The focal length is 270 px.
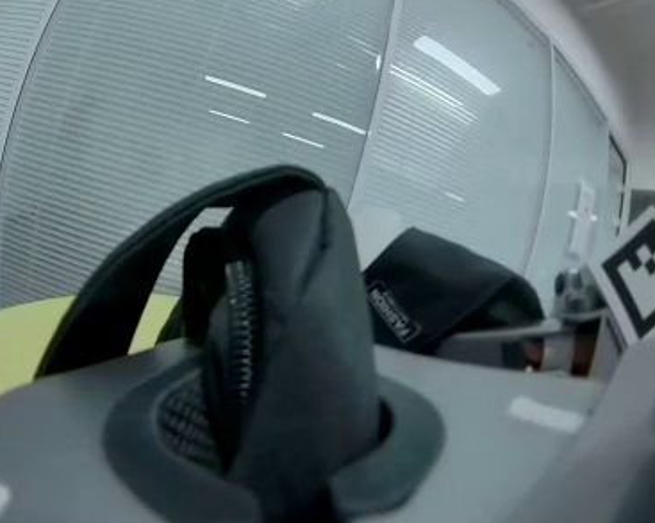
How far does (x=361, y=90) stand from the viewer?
0.762 metres

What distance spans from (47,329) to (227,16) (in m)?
0.914

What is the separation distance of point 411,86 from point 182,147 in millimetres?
797

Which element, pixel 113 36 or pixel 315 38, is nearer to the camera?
pixel 113 36

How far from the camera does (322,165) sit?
0.779m

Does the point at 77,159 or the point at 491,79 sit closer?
the point at 77,159

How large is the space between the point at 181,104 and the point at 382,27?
742 mm

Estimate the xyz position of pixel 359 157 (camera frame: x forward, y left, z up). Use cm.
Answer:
(81.5, -11.0, 31.7)

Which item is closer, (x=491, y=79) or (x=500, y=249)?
(x=491, y=79)

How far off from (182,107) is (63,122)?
0.361 metres

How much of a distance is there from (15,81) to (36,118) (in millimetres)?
159

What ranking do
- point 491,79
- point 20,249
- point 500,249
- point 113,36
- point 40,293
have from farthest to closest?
point 500,249 > point 491,79 > point 40,293 > point 20,249 > point 113,36

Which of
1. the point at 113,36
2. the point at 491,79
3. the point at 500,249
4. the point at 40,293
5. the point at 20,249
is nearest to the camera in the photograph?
the point at 113,36

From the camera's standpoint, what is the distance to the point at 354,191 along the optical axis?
83.1cm

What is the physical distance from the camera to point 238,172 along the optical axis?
686mm

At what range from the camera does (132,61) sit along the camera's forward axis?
468 millimetres

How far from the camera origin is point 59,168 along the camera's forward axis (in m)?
0.470

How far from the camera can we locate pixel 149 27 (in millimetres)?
451

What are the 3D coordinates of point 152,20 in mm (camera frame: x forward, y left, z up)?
(448, 463, 669)

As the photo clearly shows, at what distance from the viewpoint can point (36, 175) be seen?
44.3cm

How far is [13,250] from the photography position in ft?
1.526

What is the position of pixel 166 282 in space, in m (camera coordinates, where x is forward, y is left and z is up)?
(0.691, 0.450, -0.080)

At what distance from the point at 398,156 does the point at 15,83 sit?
1262 mm
